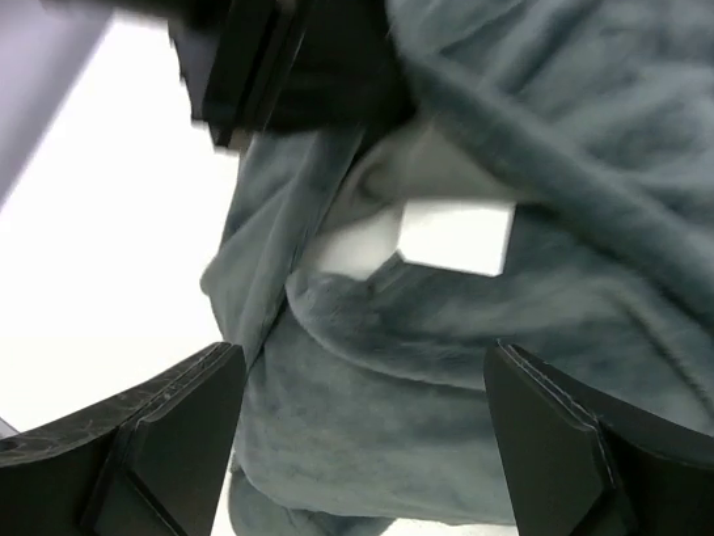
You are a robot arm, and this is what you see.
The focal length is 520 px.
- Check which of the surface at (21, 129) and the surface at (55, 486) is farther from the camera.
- That would be the surface at (21, 129).
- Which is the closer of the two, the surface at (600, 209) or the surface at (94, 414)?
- The surface at (94, 414) is nearer the lens.
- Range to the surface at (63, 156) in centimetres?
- About 54.3 cm.
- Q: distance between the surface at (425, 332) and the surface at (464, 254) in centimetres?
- I get 3.9 cm.
